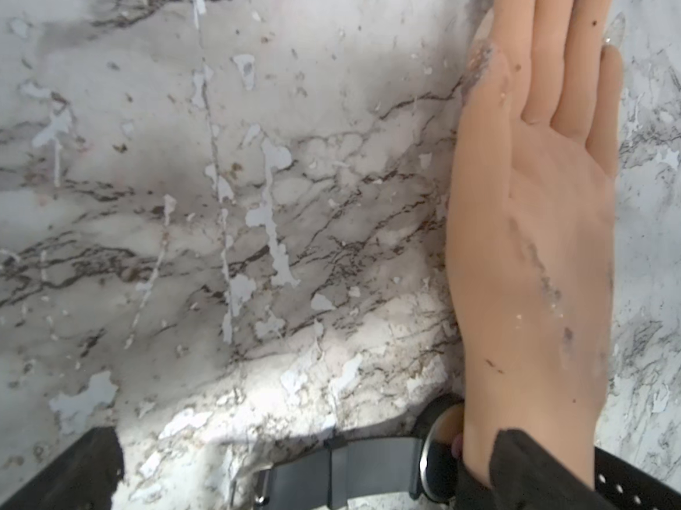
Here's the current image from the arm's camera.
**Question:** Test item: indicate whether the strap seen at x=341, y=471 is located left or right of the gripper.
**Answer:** right

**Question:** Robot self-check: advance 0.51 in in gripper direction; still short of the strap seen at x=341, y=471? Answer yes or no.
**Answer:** yes

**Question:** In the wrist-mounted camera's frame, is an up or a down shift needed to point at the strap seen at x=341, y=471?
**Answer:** down

